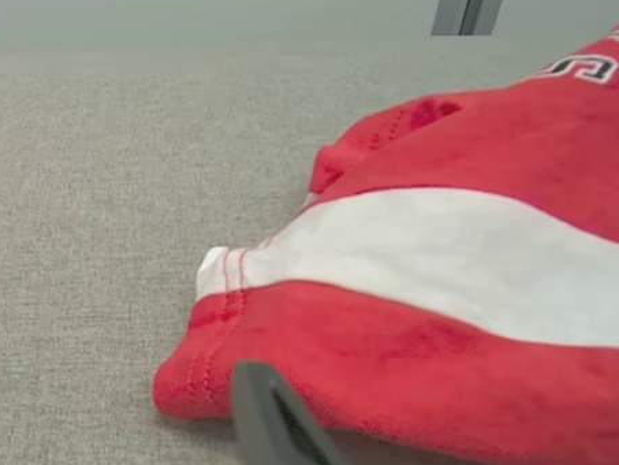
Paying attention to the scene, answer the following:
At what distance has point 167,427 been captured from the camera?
0.541 feet

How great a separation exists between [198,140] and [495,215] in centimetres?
14.6

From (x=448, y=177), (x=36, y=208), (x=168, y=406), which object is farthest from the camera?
(x=36, y=208)

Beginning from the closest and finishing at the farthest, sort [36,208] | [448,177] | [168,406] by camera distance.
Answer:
[168,406] → [448,177] → [36,208]

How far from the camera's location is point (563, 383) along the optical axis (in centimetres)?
15.7

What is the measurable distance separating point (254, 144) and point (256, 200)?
0.044 m

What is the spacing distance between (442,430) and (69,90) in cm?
26.2

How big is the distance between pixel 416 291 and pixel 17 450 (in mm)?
104

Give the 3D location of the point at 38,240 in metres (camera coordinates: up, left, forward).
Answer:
(-0.001, 0.092, 0.220)

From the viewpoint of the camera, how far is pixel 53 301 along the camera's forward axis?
7.69 inches

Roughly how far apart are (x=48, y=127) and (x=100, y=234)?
94 millimetres

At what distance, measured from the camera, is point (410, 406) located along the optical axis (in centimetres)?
15.0

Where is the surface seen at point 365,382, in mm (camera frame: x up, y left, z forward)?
(-33, -12, 153)

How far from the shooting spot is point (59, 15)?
2.149 ft

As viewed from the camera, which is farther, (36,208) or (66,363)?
(36,208)

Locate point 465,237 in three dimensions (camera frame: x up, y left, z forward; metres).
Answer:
(-0.002, -0.035, 0.176)

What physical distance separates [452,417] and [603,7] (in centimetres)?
73.5

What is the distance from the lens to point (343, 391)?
14.9 centimetres

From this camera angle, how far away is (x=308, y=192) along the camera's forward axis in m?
0.261

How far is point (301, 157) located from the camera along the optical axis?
0.282 metres

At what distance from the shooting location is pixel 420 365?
15.7 centimetres

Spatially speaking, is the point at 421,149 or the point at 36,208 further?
the point at 36,208
